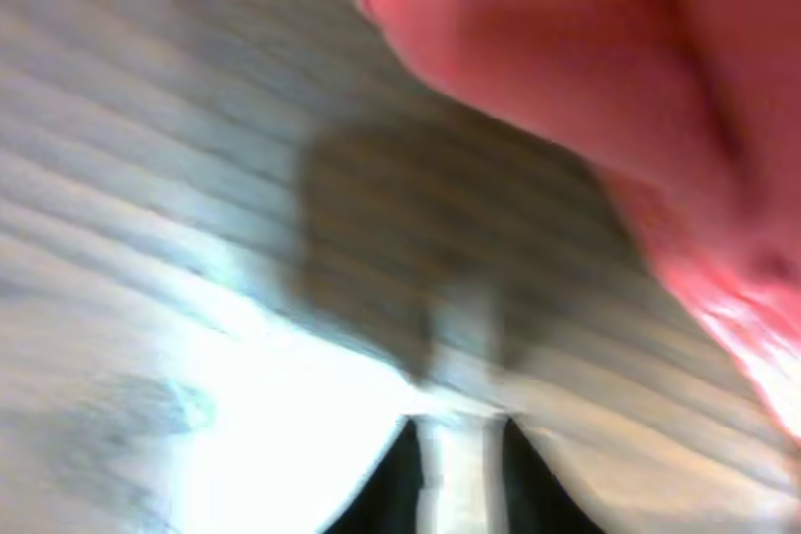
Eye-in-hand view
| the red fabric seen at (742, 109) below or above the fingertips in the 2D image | Above. |
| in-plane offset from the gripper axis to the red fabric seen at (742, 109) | 5cm right, 6cm up. |
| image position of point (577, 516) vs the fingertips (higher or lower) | Lower. |
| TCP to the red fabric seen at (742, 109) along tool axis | 1cm. |
